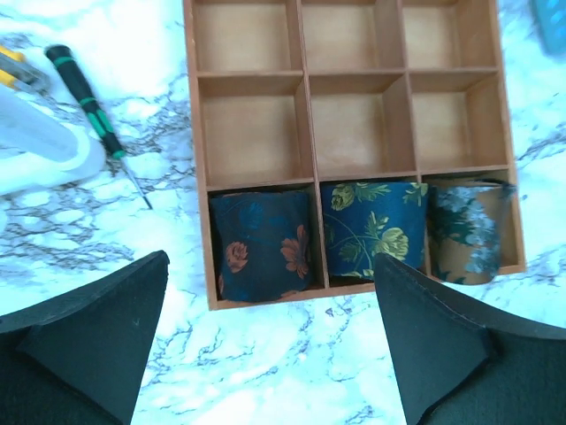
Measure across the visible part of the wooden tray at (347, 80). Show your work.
Actual size ≈ 25.7 cm
Edges: (195, 155), (508, 127)
Size in the image = √((508 − 195)² + (155 − 127)²) = 314 px
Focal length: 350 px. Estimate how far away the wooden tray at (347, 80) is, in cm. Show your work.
Depth = focal length × actual size / size in the image = 350 × 25.7 / 314 = 28.6 cm
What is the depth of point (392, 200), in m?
0.227
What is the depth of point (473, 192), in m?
0.239
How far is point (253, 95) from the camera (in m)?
0.302
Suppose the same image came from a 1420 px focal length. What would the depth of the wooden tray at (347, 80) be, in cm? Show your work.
Depth = focal length × actual size / size in the image = 1420 × 25.7 / 314 = 116.2 cm
